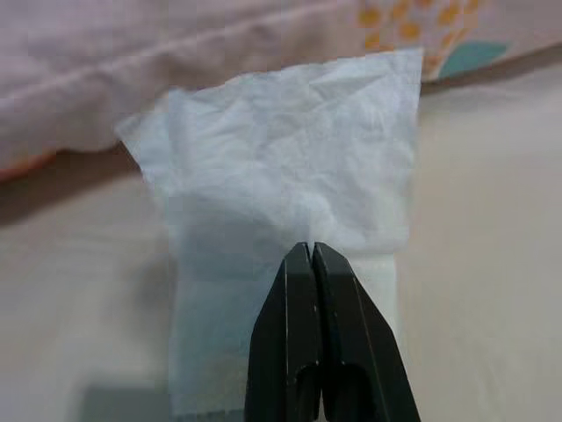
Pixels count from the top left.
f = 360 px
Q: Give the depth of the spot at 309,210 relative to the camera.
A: roughly 11.7 centimeters
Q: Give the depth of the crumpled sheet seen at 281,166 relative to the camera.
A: roughly 11.9 centimeters
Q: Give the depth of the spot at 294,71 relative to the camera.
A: roughly 11.6 centimeters
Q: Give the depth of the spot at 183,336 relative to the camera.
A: roughly 10.5 centimeters
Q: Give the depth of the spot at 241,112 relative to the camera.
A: roughly 11.7 centimeters
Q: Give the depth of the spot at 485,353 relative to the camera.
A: roughly 12.0 centimeters
